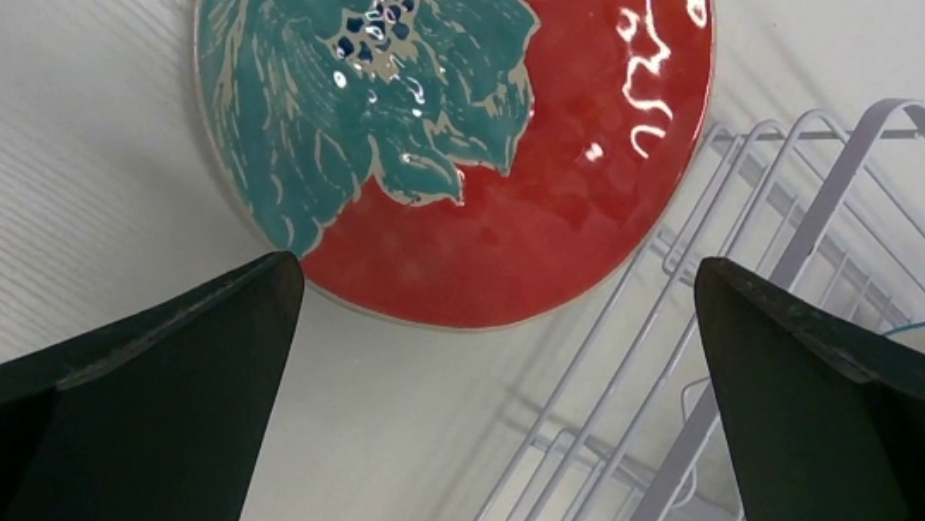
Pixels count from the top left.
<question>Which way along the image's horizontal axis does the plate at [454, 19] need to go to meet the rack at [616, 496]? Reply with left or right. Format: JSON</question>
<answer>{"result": "right"}</answer>
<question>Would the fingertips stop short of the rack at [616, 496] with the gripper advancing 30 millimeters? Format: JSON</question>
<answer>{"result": false}</answer>
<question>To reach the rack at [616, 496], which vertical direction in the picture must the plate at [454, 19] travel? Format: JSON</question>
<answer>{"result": "down"}</answer>
